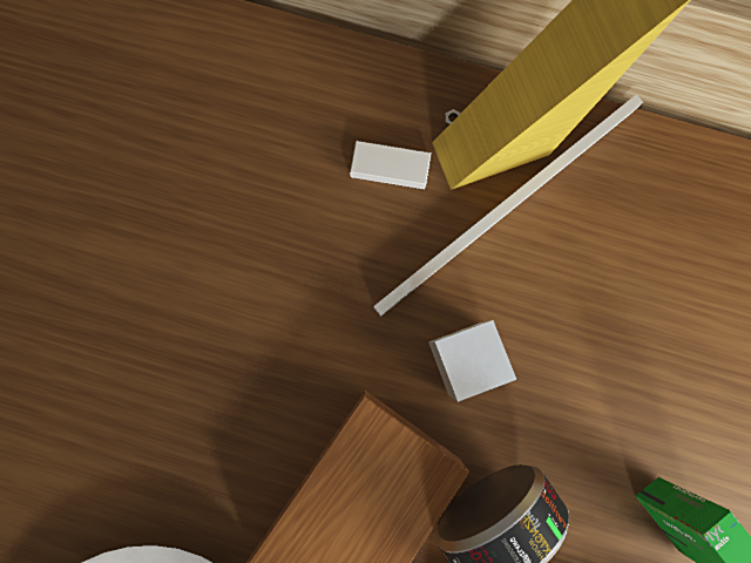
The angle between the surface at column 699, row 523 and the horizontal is 90 degrees.
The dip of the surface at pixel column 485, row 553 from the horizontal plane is 25 degrees.
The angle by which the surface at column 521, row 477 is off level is 90 degrees.
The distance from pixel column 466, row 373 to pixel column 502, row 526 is 9.6 centimeters.
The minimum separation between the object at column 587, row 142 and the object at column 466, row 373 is 4.0 centimeters.
